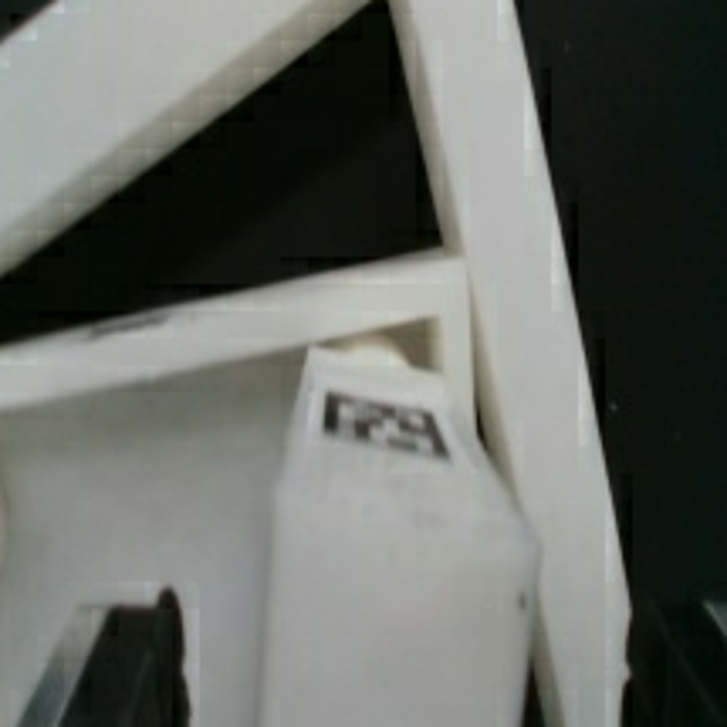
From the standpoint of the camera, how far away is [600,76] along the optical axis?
0.136 m

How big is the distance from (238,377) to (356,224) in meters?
0.039

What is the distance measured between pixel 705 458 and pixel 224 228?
13.5 cm

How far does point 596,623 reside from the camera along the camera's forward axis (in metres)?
0.125

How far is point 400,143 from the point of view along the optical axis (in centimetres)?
13.8

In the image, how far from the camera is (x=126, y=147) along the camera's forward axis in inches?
4.36

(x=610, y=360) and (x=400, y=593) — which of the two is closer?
(x=400, y=593)

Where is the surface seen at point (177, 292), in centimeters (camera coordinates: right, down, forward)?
(-4.9, -1.1, 14.1)

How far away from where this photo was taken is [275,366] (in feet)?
0.466

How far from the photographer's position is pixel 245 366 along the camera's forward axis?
142mm

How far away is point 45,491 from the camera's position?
5.73 inches

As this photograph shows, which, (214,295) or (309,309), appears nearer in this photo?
(309,309)

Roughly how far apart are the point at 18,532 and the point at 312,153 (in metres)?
0.099

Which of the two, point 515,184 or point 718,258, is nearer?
point 515,184

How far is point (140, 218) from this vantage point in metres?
0.139

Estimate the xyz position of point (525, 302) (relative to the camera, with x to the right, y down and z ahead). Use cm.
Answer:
(3.6, -0.8, 11.8)

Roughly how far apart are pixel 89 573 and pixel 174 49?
87mm

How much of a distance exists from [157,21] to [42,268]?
0.194 ft

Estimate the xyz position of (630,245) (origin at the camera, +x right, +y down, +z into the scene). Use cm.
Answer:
(7.1, -1.8, 14.1)

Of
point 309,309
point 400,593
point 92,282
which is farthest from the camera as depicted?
point 92,282

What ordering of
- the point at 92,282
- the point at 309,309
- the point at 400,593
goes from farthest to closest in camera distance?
the point at 92,282
the point at 309,309
the point at 400,593

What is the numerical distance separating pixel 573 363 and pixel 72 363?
11.2 cm

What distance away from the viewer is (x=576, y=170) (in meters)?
0.139
